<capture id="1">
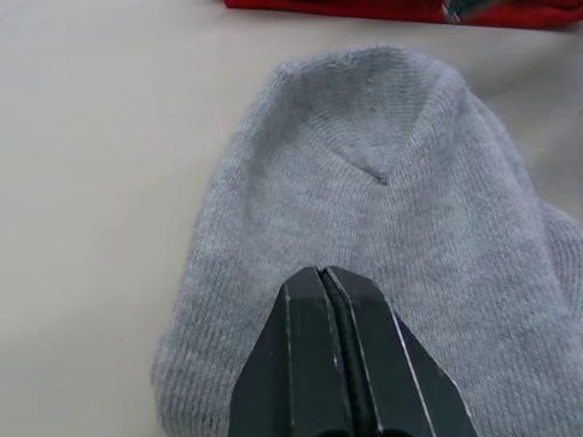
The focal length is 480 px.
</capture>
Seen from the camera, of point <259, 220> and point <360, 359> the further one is point <259, 220>.
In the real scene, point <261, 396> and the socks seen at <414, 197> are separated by 0.075 m, point to point.
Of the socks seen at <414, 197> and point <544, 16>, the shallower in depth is the socks seen at <414, 197>.
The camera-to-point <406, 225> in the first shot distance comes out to 0.115 m.
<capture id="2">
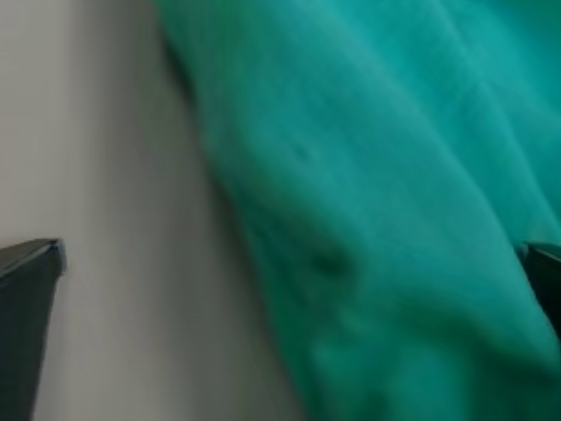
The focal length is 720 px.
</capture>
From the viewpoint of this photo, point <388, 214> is 0.082 m away.
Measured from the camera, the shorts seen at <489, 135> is 0.101 m away.
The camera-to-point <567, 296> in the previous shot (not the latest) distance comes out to 0.097 m.
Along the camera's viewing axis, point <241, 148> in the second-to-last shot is 0.125 m out.
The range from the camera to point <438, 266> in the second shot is 0.080 m.
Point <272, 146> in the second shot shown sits 0.085 m from the camera.
